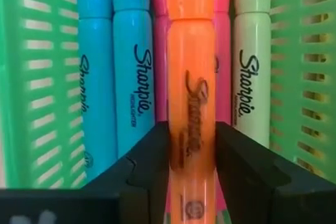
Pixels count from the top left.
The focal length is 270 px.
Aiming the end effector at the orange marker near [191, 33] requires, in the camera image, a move up.
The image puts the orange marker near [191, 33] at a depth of 0.083 m.
